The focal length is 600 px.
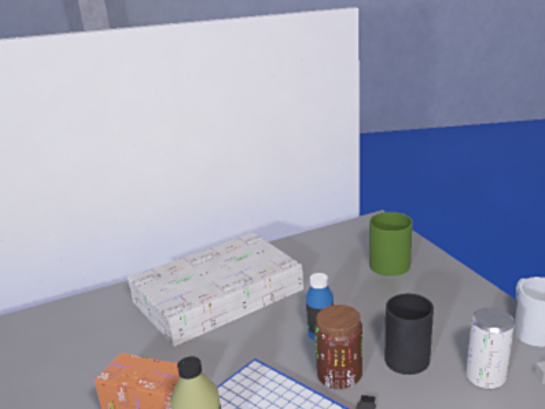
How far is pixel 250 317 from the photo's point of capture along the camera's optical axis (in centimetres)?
117.4

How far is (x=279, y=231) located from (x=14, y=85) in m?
0.693

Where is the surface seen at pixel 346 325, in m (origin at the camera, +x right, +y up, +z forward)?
(0.115, -0.189, 0.924)

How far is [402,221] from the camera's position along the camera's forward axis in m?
1.295

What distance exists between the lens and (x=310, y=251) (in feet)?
4.554

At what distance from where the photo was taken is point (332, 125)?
5.141ft

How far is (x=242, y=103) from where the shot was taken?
1.446 meters

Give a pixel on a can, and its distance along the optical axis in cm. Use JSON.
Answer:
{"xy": [489, 347], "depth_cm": 89.7}

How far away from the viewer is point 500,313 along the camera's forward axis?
918 millimetres

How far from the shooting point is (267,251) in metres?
1.282

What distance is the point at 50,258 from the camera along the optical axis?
1399 mm

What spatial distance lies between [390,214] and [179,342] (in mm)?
517

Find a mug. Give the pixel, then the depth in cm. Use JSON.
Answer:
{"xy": [538, 314], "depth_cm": 99.2}

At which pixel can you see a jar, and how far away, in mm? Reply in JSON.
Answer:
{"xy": [339, 346], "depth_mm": 927}

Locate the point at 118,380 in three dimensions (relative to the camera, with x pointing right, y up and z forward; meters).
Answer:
(-0.225, -0.263, 0.927)
